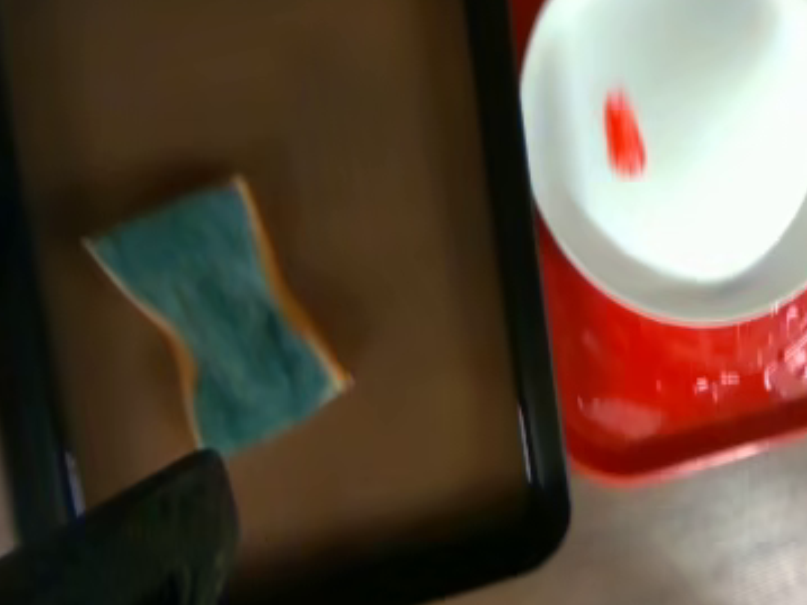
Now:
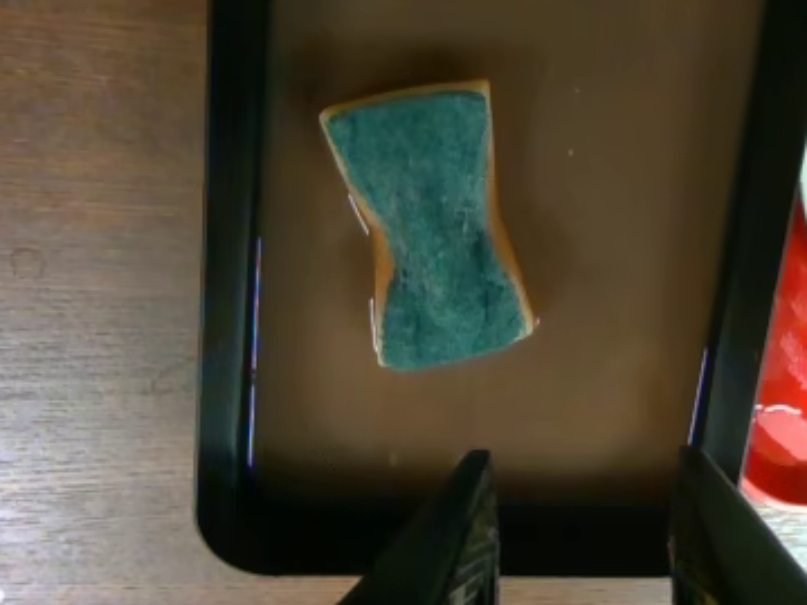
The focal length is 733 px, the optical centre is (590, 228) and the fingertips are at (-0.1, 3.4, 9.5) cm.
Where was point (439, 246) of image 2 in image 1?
[229, 330]
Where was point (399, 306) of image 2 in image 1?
[206, 396]
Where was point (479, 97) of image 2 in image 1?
[234, 191]
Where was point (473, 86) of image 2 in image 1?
[225, 183]
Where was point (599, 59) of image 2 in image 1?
[340, 137]
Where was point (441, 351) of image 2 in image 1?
[258, 426]
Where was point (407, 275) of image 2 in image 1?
[207, 364]
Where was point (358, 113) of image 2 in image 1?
[120, 232]
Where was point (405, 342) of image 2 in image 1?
[221, 427]
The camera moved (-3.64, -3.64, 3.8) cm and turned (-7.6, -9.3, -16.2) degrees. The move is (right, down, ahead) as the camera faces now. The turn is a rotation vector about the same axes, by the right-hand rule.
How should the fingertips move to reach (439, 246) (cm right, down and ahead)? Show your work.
Match in image 1: (229, 330)
Lens distortion: small
With the camera's turn undone = (229, 330) rotated by (7.6, 9.3, 16.2) degrees = (366, 148)
Disparity in y = 148 - 246 = -98 px
Pixels from centre = 148 - 228 = -80 px
Depth = (focal length * move down - pixels from centre * move ahead) / disparity = (733 * (-3.64) - (-80) * 3.8) / (-98) = (-2668.12 - (-304)) / (-98) = -2364.12 / (-98) = 24.1 cm
Right of the camera = (x - centre x) * depth / focal length = (439 - 590) * 24.1 / 733 = -5.0 cm
Down from the camera = (y - centre y) * depth / focal length = (246 - 228) * 24.1 / 733 = 0.6 cm
From the fingertips = (right, down, depth) - fingertips = (-5.0, 0.6, 24.1) - (-0.1, 3.4, 9.5) = (-4.9, -2.8, 14.6) cm
Between the fingers? no
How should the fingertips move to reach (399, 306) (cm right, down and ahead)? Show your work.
Match in image 1: (206, 396)
Lens distortion: small
With the camera's turn undone = (206, 396) rotated by (7.6, 9.3, 16.2) degrees = (334, 201)
Disparity in y = 201 - 306 = -105 px
Pixels from centre = 201 - 228 = -27 px
Depth = (focal length * move down - pixels from centre * move ahead) / disparity = (733 * (-3.64) - (-27) * 3.8) / (-105) = (-2668.12 - (-102.6)) / (-105) = -2565.52 / (-105) = 24.4 cm
Right of the camera = (x - centre x) * depth / focal length = (399 - 590) * 24.4 / 733 = -6.4 cm
Down from the camera = (y - centre y) * depth / focal length = (306 - 228) * 24.4 / 733 = 2.6 cm
From the fingertips = (right, down, depth) - fingertips = (-6.4, 2.6, 24.4) - (-0.1, 3.4, 9.5) = (-6.3, -0.8, 14.9) cm
Between the fingers? no
